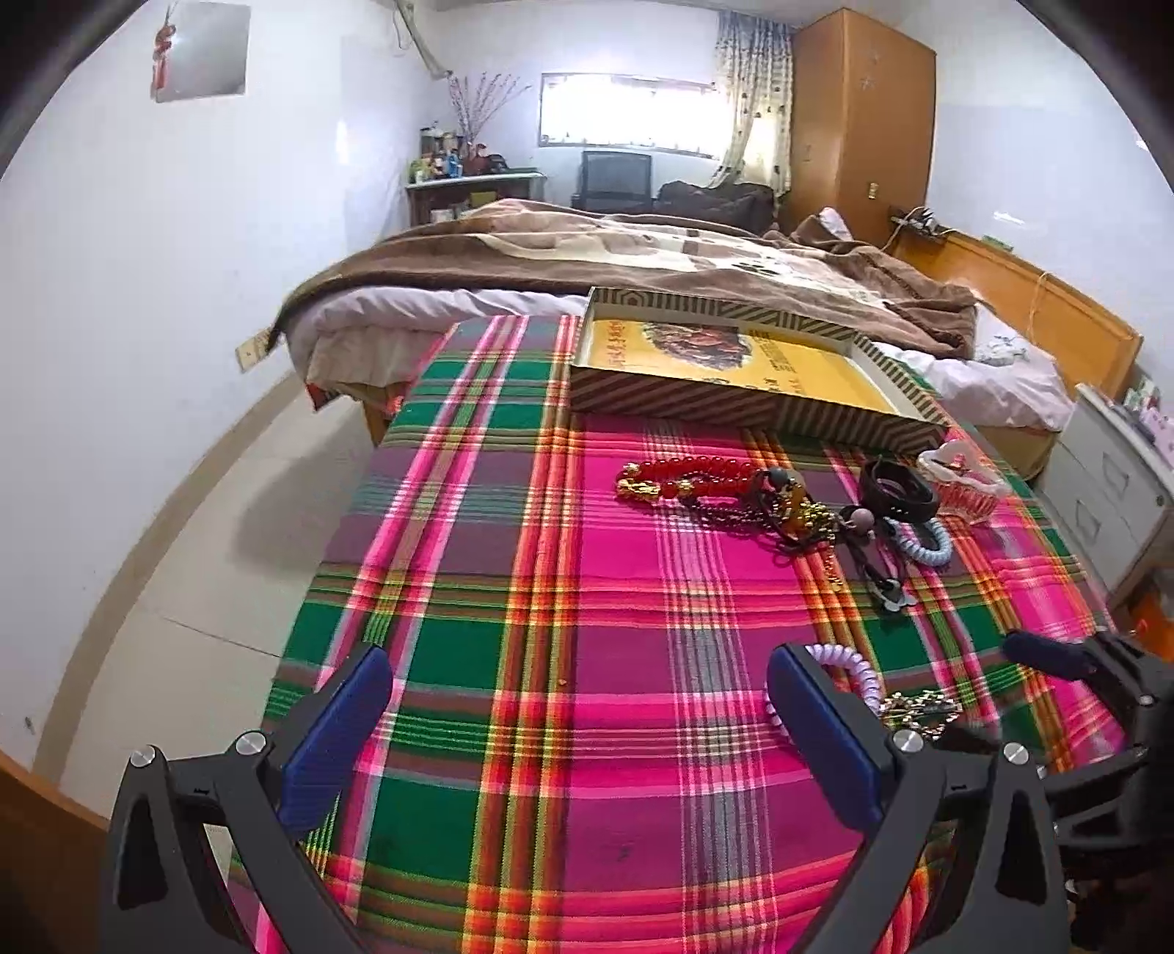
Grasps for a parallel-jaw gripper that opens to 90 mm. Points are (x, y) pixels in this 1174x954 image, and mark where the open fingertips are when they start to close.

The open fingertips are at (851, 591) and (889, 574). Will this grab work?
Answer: Yes

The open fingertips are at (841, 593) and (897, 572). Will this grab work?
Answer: Yes

